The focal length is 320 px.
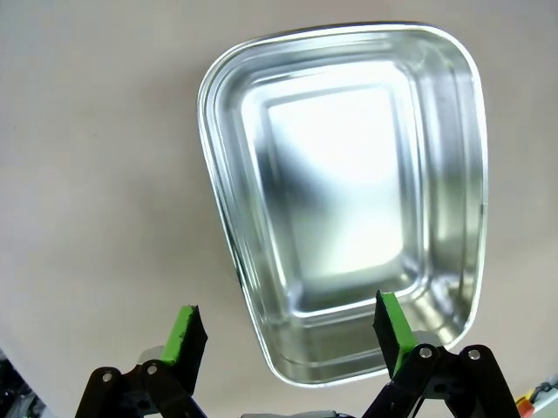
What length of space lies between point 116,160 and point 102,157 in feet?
0.034

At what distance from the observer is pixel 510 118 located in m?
0.173

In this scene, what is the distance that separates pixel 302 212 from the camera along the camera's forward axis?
0.622 ft

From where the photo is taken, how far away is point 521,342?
9.85 inches

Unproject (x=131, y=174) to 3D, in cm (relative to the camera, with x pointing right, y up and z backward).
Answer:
(-8.9, 2.4, -17.7)

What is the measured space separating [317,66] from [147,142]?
0.106 meters

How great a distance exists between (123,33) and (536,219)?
32.7cm

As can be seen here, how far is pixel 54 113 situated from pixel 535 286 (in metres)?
0.416

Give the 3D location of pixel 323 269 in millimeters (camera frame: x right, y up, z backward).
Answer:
(29, -36, -203)

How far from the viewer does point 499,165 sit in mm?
184

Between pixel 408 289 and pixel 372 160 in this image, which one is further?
pixel 408 289

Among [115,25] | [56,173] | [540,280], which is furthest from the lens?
[540,280]

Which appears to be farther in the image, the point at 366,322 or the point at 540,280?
the point at 540,280

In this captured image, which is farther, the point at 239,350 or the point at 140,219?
the point at 239,350

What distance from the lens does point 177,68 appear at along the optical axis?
0.159 metres

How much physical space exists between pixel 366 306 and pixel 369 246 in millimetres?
45

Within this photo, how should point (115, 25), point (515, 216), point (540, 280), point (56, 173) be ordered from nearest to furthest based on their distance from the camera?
point (115, 25) → point (56, 173) → point (515, 216) → point (540, 280)

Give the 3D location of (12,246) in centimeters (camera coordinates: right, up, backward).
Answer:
(-21.5, -2.7, -19.1)

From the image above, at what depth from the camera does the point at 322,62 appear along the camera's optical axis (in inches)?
6.23

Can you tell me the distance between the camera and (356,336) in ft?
0.631

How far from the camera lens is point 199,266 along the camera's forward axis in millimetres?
199

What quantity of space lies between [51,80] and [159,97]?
82 mm

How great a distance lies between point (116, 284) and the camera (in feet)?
0.664
